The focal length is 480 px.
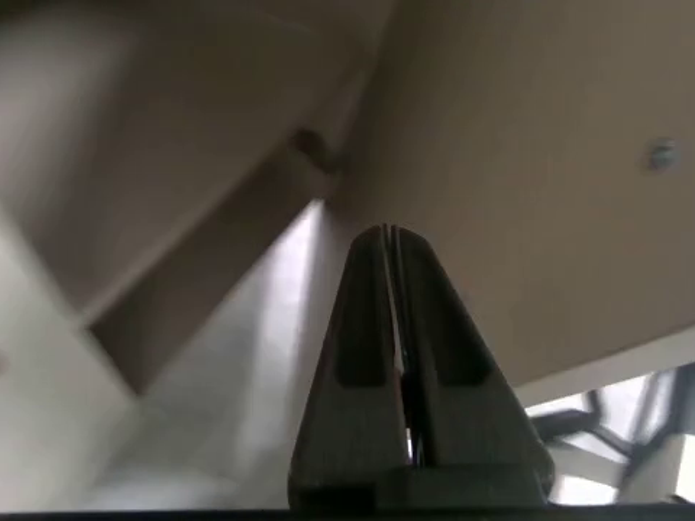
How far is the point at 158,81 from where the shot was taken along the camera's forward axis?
16.20 inches

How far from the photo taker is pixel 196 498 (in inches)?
24.64

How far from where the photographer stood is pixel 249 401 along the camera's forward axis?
0.68m

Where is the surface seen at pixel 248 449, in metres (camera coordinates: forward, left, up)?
(0.659, 0.138, -0.264)

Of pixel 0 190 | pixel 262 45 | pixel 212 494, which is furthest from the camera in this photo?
pixel 212 494

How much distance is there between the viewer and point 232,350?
703mm

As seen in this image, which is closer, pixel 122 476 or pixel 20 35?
pixel 20 35

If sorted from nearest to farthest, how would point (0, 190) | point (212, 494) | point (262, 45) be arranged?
point (0, 190)
point (262, 45)
point (212, 494)

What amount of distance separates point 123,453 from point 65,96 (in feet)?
1.51

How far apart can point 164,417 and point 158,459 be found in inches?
2.11

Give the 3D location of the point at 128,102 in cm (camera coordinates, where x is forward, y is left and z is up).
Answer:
(39.4, 18.1, 13.1)

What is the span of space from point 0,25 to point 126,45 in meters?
0.09

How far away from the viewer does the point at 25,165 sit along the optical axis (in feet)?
1.13

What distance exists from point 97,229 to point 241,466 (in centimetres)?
42.9

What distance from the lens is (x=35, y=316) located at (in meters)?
0.32

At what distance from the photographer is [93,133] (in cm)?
37.4

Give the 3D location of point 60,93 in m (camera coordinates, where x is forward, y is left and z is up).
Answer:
(0.375, 0.226, 0.132)

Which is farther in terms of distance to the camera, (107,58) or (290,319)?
(290,319)

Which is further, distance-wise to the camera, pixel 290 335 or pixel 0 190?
pixel 290 335

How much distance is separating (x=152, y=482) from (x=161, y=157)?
1.466ft

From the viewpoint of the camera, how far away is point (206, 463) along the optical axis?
0.64 meters

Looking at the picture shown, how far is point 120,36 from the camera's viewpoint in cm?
41.4

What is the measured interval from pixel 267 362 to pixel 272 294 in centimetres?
10.8
